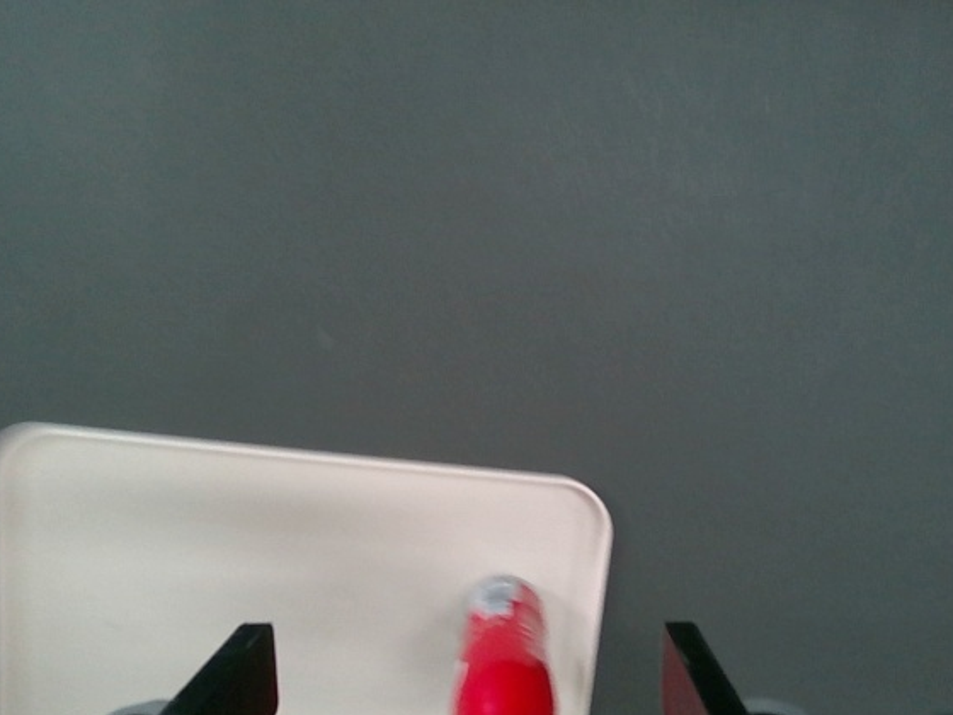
> what sideways move puts the gripper in line with the tray seen at <206, 547>? Roughly is fine. Tell me briefly.
It's 0.17m to the left.
